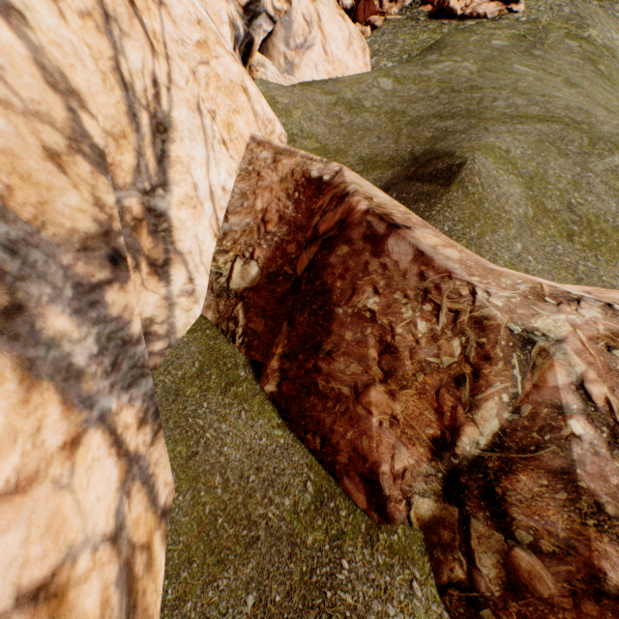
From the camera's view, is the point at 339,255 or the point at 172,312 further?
the point at 172,312

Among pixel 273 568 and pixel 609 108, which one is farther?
pixel 609 108

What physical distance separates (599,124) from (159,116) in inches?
453

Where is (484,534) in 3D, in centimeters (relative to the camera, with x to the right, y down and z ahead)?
(175, 226, 311)

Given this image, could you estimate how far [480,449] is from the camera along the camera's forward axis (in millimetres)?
3518

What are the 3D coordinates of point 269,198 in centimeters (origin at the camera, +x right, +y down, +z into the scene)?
(-100, -276, 771)

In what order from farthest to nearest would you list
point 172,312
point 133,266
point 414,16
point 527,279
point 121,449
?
point 414,16 → point 172,312 → point 133,266 → point 527,279 → point 121,449

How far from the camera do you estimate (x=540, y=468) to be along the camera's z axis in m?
3.14

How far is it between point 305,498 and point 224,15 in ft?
49.5

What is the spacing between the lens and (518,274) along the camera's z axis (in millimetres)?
5078

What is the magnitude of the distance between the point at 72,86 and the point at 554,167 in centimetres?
953

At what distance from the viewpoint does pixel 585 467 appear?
2979mm

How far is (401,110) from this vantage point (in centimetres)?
1227

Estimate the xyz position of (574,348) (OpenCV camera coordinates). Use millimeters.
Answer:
(3135, 462, 3654)

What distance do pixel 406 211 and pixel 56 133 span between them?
5.11 m

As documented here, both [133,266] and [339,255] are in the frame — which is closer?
[339,255]

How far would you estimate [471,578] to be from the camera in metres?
2.99

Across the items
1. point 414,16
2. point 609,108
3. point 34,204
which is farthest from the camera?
point 414,16

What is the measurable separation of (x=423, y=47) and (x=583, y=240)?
47.7 meters

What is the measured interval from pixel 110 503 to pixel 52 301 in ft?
6.99

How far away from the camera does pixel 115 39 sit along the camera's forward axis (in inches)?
187

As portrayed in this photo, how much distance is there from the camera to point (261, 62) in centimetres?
1396

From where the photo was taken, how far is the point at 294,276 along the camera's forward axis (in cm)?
616
